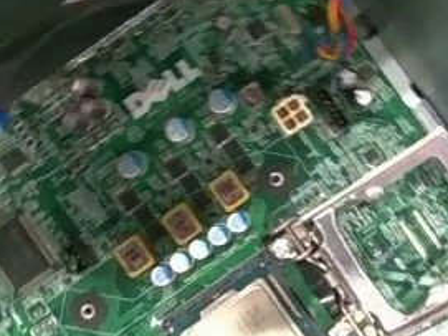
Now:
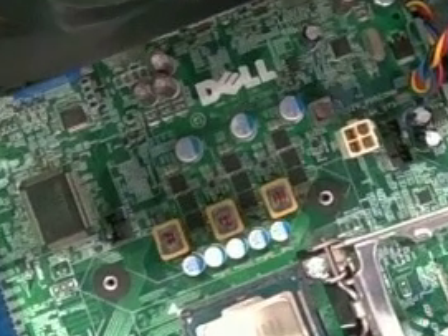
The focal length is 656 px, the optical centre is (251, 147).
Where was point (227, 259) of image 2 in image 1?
[193, 261]
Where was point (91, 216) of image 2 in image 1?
[53, 251]
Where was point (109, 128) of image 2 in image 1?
[51, 162]
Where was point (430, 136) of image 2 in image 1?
[361, 96]
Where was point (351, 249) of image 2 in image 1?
[310, 223]
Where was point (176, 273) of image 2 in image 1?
[148, 287]
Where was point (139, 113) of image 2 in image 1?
[76, 141]
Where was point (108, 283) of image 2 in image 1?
[85, 312]
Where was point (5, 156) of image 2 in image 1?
out of view
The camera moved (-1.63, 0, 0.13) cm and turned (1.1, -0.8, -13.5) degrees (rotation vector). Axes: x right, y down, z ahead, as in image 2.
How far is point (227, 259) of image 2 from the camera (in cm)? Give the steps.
Same point in image 1: (193, 261)
Lens distortion: small
Without the rotation = (193, 261) rotated by (-1.1, 0.8, 13.5) degrees = (175, 258)
Shift in x = 175 - 227 = -52 px
Pixels from centre = 175 - 251 = -76 px
Depth = (focal length × move right - pixels from centre × move ahead) / shift = (656 × (-1.63) - (-76) × 0.13) / (-52) = (-1069.28 - (-9.88)) / (-52) = -1059.4 / (-52) = 20.4 cm
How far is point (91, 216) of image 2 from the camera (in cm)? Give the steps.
Same point in image 1: (53, 251)
Lens distortion: small
Without the rotation = (53, 251) rotated by (-1.1, 0.8, 13.5) degrees = (42, 215)
Shift in x = 42 - 91 = -49 px
Pixels from centre = 42 - 251 = -209 px
Depth = (focal length × move right - pixels from centre × move ahead) / shift = (656 × (-1.63) - (-209) × 0.13) / (-49) = (-1069.28 - (-27.17)) / (-49) = -1042.11 / (-49) = 21.3 cm
